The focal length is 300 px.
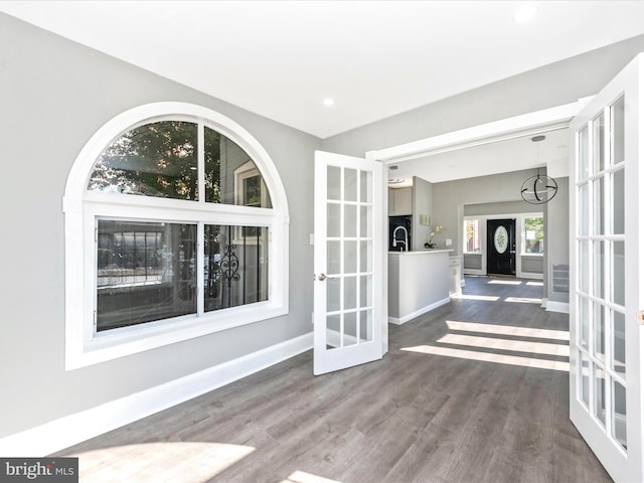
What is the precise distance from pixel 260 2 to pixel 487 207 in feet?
34.5

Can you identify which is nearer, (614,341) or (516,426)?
(614,341)

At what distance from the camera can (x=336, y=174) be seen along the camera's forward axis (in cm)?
305

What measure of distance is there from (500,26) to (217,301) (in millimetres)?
3011

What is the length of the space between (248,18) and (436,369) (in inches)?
129

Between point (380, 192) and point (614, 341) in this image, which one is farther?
point (380, 192)

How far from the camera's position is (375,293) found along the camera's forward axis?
10.5ft

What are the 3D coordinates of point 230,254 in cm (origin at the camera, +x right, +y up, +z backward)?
(-90, -12, -296)

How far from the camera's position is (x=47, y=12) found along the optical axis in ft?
5.62

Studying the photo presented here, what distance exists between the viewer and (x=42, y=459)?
1.79 m

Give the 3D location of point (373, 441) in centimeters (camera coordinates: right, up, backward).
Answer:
(33, -129, -193)

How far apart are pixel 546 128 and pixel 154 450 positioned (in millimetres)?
3493

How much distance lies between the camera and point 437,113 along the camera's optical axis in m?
2.77

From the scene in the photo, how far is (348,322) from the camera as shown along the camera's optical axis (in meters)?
3.21

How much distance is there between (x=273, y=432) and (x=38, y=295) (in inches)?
67.1

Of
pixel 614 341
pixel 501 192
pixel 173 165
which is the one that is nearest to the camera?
pixel 614 341

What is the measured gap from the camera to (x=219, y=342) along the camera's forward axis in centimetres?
271

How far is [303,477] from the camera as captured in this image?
5.36 feet

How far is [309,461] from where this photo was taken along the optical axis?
175 cm

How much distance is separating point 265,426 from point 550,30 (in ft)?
10.4

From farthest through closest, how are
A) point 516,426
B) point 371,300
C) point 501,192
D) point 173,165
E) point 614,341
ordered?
1. point 501,192
2. point 371,300
3. point 173,165
4. point 516,426
5. point 614,341

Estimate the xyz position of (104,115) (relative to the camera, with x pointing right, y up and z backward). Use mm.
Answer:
(-1513, 877, -2078)
